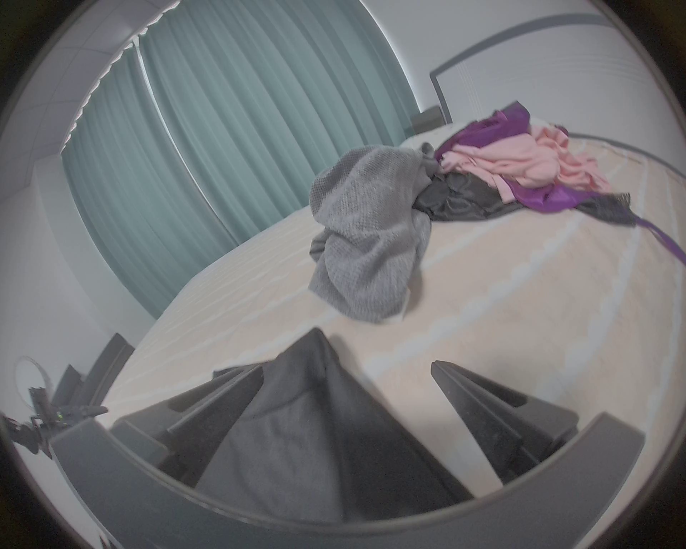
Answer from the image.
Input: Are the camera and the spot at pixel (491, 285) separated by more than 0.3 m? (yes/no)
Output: No
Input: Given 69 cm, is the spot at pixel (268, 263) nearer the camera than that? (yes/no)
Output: Yes
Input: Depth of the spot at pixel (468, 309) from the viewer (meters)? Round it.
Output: Approximately 0.12 m
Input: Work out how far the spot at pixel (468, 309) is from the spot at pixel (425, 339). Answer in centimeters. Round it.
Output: Approximately 4 cm
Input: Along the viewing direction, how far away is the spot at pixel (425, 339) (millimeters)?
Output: Approximately 121 mm
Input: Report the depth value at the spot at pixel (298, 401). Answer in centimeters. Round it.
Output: Approximately 11 cm
